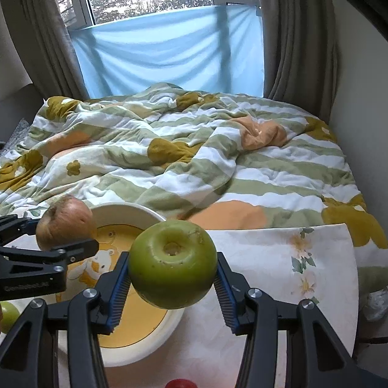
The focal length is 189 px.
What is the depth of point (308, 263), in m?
0.18
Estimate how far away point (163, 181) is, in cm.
48.5
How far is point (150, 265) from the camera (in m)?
0.09
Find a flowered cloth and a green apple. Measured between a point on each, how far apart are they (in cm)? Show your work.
Flowered cloth: at (278, 254), depth ~ 20.4 cm
Green apple: at (173, 263), depth ~ 8.9 cm
Gap in the image plane ~ 13.6 cm
Depth gap = 20.4 - 8.9 = 11.5 cm
Straight-line distance = sqrt(gap in the image plane**2 + depth gap**2) = sqrt(13.6**2 + 11.5**2) = 17.8 cm
